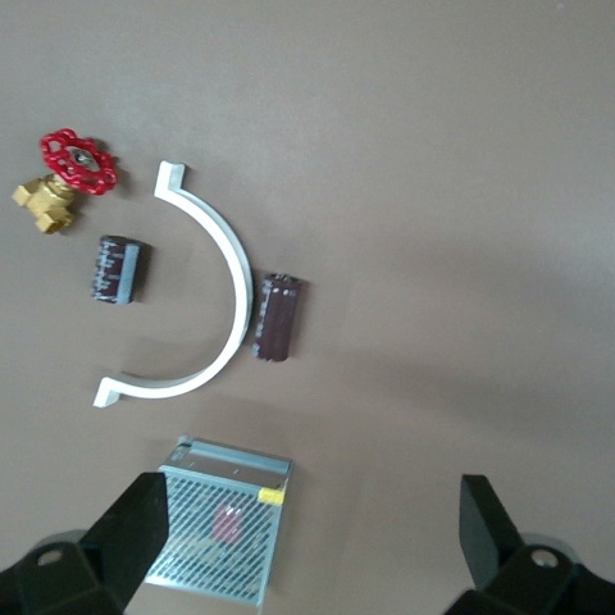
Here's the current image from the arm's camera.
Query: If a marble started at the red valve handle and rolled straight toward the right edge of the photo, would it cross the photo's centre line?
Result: yes
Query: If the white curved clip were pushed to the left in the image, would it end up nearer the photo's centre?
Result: no
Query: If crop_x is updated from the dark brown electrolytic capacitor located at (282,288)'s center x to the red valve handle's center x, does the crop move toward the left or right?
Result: left
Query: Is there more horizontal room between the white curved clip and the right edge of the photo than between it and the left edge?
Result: yes
